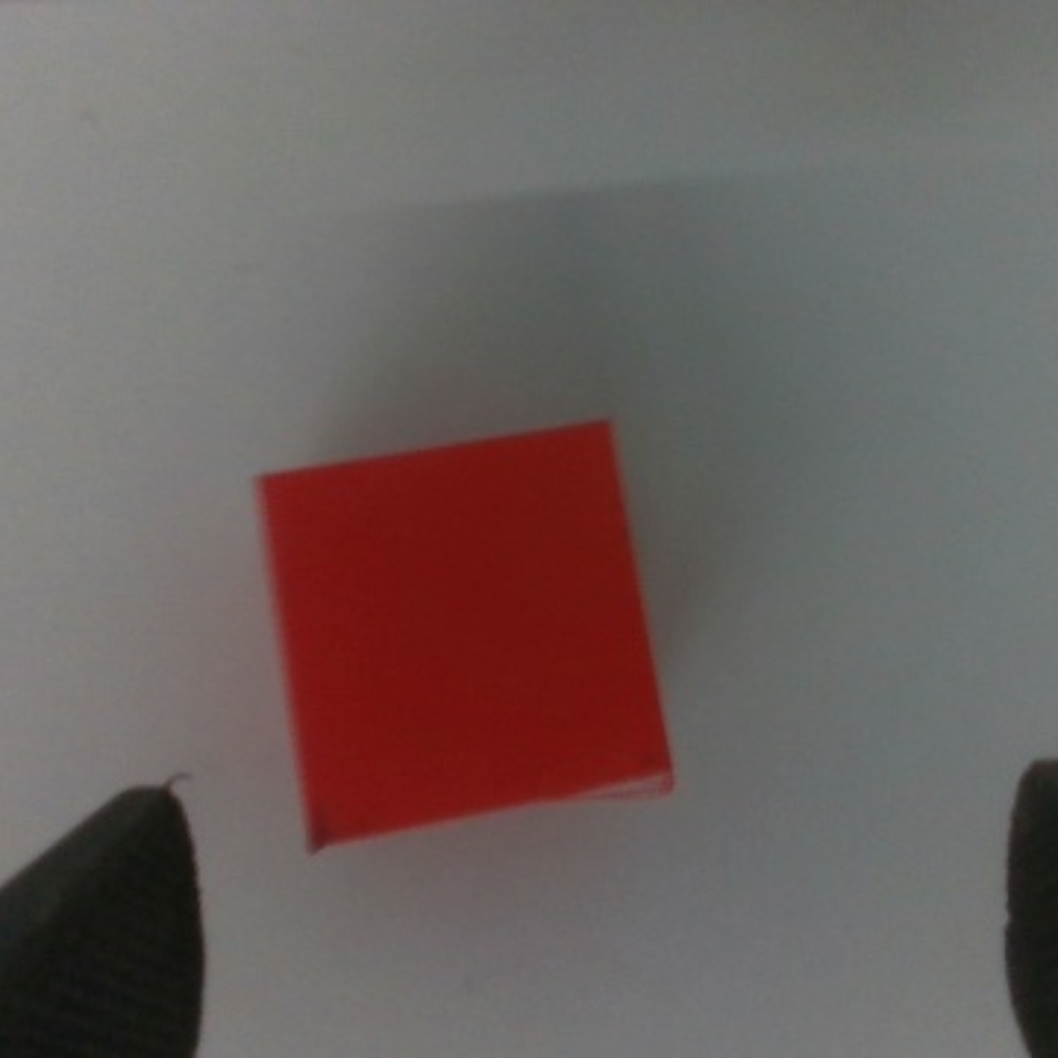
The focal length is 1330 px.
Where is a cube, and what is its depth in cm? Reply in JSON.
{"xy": [465, 636], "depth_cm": 17.9}
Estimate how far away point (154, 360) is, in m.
0.23
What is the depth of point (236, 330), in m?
0.23
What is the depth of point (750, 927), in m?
0.23
